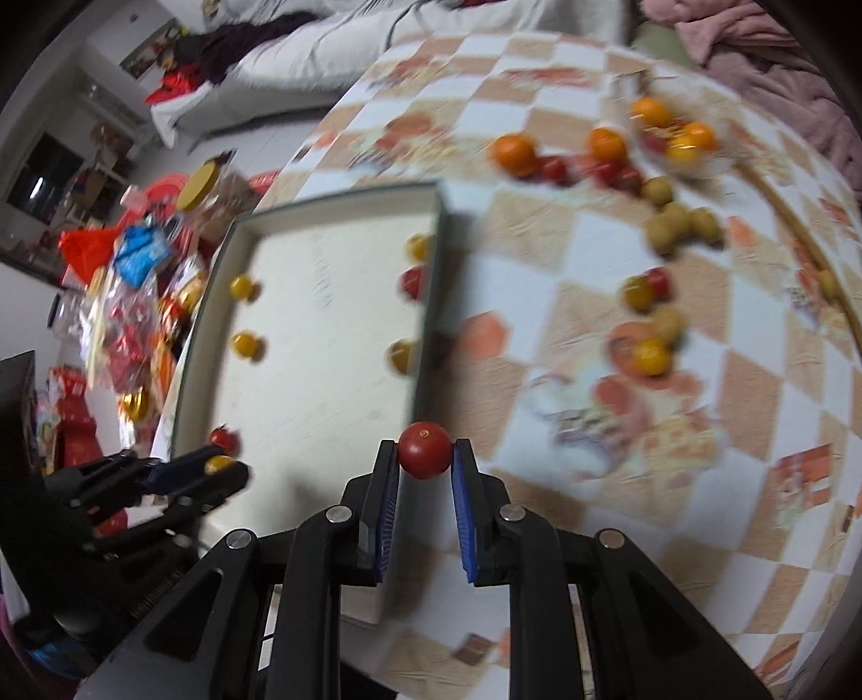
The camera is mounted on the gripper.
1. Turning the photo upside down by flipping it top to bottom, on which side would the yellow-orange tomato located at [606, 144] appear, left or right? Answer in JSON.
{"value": "right"}
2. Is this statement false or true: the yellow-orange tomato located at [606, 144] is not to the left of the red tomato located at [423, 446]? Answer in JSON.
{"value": "true"}
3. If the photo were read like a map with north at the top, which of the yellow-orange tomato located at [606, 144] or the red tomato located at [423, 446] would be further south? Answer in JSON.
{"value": "the red tomato"}
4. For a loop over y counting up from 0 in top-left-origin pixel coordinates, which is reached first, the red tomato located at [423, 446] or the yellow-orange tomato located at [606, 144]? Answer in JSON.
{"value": "the yellow-orange tomato"}
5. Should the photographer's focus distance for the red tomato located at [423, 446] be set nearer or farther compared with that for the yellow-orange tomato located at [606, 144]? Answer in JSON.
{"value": "nearer"}
